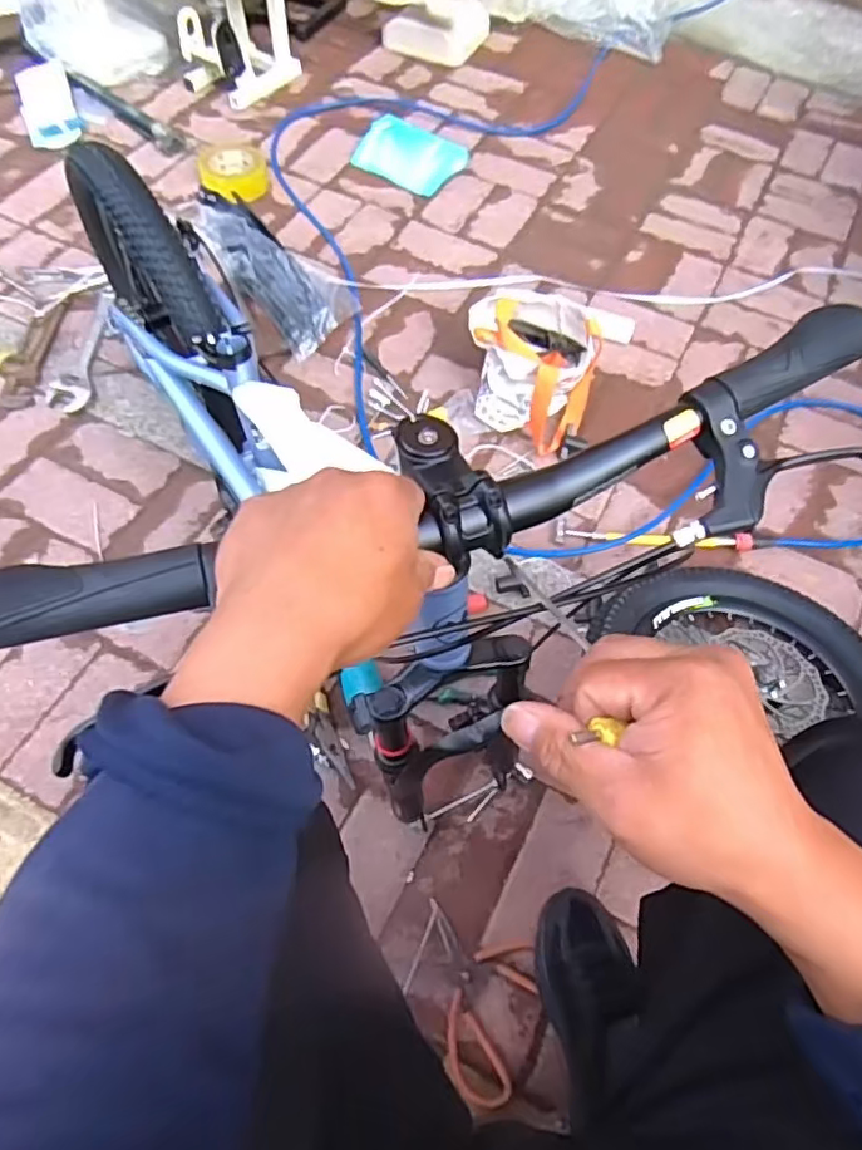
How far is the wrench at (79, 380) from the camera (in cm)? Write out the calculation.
Edge pixels: (113, 297), (49, 407)
True span parallel to the image plane ≈ 21.2 cm
Apparent span = √((113 − 49)² + (407 − 297)²) = 127 px
Focal length ≈ 720 px
Depth = focal length × true span ÷ apparent span = 720 × 21.2 ÷ 127 = 120.2 cm
